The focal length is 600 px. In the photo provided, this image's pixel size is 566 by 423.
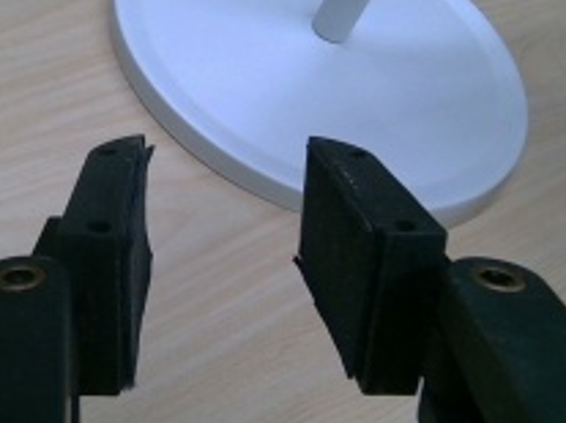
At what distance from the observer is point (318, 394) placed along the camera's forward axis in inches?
7.91

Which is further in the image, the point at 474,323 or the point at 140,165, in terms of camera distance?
the point at 140,165

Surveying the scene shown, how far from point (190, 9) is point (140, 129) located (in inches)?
2.73

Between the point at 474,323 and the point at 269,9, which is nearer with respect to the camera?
the point at 474,323

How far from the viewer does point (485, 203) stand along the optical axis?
0.908 feet

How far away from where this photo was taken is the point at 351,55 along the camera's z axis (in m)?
0.29

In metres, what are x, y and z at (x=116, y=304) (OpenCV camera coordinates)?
(-0.023, 0.013, 0.079)

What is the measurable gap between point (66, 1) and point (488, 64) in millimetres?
214

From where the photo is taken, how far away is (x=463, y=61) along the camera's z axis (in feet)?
1.04

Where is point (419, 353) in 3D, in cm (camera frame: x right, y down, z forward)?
(1.9, 2.0, 8.9)

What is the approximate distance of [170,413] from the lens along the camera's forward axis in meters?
0.18

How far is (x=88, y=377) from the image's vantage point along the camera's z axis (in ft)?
0.27

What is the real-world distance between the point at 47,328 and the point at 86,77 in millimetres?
194

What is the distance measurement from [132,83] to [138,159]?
150mm

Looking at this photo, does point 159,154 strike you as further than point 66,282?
Yes

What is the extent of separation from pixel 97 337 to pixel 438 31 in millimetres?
290

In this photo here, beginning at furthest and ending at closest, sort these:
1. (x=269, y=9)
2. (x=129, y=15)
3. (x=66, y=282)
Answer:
1. (x=269, y=9)
2. (x=129, y=15)
3. (x=66, y=282)

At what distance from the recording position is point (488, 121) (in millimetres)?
297

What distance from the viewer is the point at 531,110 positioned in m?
0.34

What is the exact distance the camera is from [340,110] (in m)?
0.26

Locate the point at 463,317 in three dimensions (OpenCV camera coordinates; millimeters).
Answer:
(21, 12, 74)

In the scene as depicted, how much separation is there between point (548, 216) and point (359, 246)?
0.23 metres

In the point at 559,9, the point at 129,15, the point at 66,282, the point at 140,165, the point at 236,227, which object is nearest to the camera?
the point at 66,282
